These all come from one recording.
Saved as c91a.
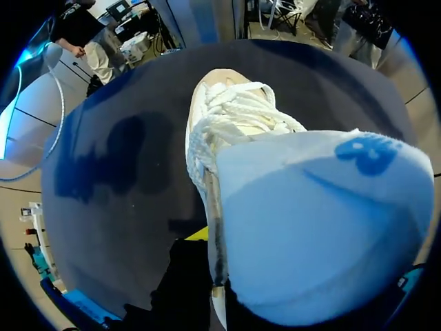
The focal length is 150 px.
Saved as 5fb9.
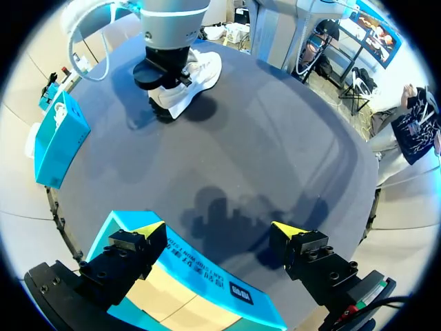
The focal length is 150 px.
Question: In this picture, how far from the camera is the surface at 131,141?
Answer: Close to 35.8 cm.

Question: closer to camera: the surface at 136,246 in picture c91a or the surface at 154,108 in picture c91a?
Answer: The surface at 136,246 in picture c91a is nearer the lens.

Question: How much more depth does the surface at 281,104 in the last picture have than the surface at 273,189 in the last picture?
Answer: 6.3 cm farther.

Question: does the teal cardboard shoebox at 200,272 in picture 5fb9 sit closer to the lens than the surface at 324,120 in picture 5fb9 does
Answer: Yes.

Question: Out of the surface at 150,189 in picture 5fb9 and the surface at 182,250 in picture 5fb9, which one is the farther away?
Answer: The surface at 150,189 in picture 5fb9, I'd say.

